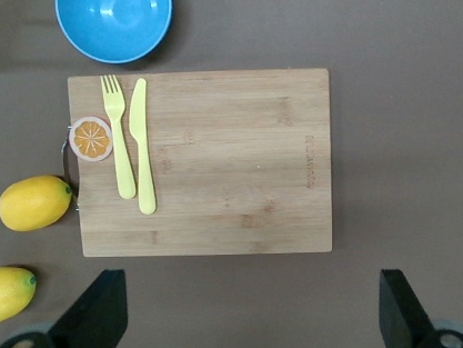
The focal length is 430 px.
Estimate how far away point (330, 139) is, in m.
0.56
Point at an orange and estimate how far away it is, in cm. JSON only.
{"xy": [91, 133], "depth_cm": 54.4}
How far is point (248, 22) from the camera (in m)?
0.54
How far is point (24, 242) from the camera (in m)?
0.58
